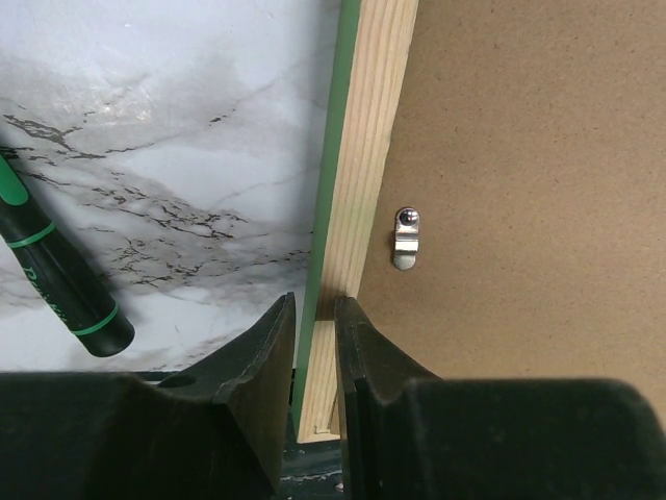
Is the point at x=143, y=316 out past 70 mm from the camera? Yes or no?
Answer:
Yes.
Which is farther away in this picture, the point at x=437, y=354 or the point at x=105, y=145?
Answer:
The point at x=437, y=354.
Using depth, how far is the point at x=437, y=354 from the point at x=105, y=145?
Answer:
172 mm.
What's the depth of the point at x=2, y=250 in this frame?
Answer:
131 mm.
